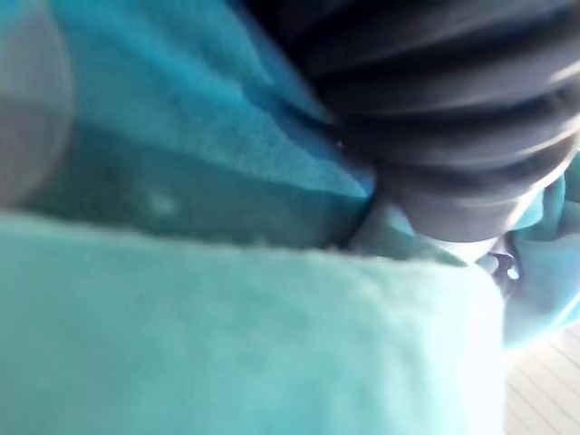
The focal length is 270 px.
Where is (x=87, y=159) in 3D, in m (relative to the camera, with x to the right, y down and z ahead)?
(-0.051, -0.016, 0.066)

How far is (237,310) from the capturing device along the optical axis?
0.218 ft

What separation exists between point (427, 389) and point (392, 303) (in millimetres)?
24

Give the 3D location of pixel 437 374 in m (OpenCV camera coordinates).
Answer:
(0.041, 0.045, 0.082)

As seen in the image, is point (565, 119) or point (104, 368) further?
point (565, 119)

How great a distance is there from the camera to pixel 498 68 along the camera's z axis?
68 mm

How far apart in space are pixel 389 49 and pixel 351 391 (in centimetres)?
9.0

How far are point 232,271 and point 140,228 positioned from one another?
2.7cm

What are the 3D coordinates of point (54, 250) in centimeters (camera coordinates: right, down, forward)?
(-5.1, 0.5, 5.7)

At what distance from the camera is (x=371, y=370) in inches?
2.78

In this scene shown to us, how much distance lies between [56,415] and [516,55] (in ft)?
0.393

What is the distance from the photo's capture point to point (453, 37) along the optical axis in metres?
0.069

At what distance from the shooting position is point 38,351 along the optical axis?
1.89 inches

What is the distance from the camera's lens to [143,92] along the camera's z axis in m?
0.069

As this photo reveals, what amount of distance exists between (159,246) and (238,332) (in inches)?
1.11

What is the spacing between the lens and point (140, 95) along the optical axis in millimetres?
69

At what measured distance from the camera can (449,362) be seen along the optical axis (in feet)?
0.289

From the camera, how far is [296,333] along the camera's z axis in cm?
6.9
